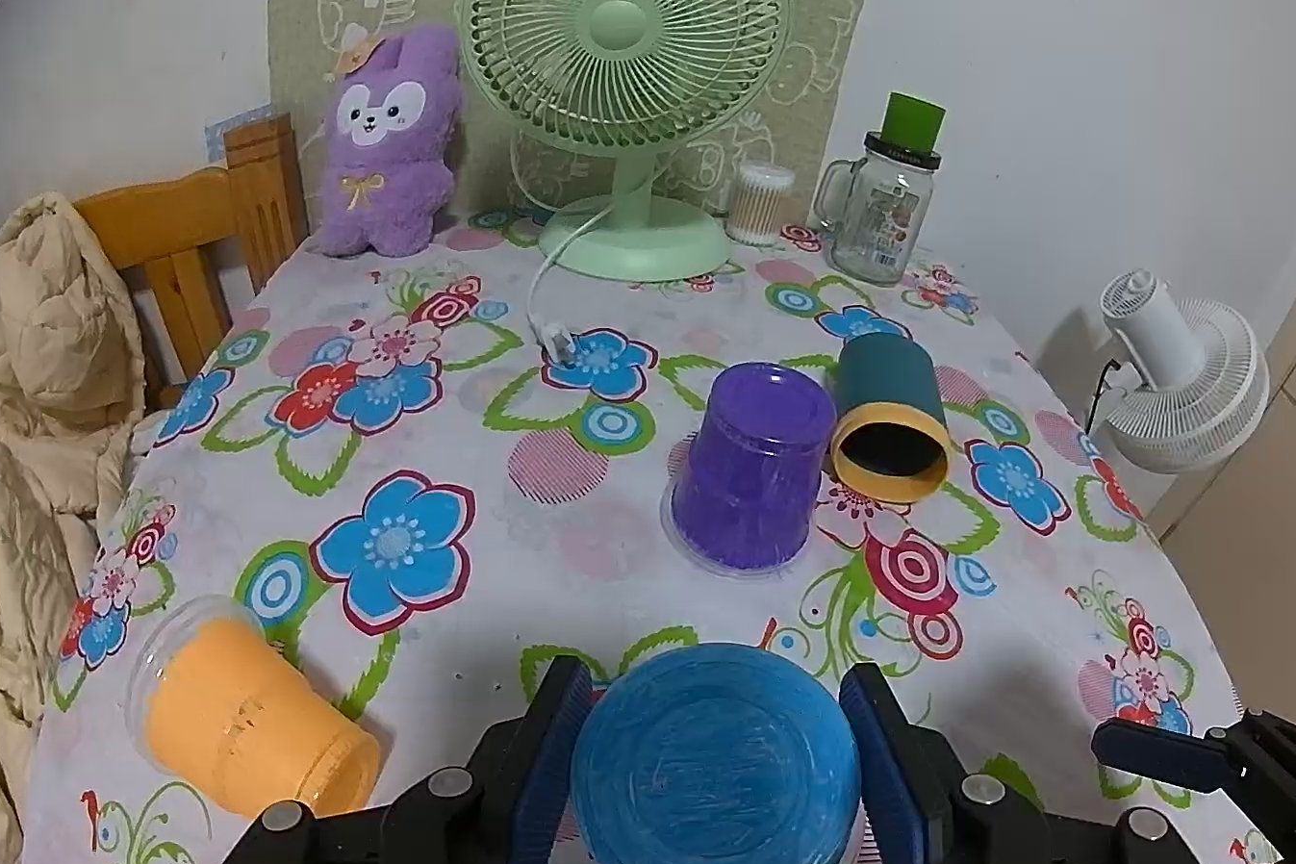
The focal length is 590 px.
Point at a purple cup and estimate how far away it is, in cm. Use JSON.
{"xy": [752, 471], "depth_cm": 23.7}
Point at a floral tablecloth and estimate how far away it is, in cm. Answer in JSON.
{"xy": [435, 462], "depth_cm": 29.7}
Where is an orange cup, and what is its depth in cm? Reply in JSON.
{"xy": [242, 717], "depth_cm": 13.5}
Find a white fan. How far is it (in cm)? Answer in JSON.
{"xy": [1185, 385], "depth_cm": 58.8}
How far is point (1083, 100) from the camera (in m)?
0.49
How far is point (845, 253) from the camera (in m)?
0.51
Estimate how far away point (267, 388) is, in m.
0.32
